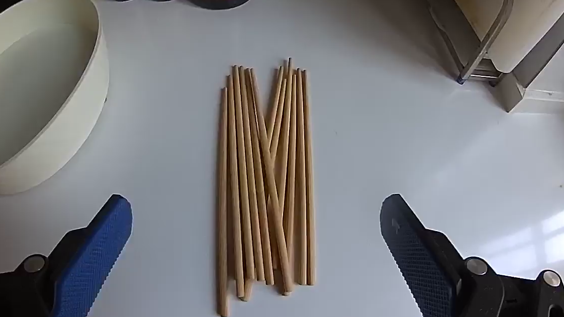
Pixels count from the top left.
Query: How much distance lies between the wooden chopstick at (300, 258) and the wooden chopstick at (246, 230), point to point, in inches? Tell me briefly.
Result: Looks like 2.1 inches.
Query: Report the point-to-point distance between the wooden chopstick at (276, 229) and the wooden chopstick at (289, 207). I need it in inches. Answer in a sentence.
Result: The distance is about 1.0 inches.
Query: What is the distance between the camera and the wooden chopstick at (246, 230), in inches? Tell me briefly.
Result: Maybe 10.1 inches.
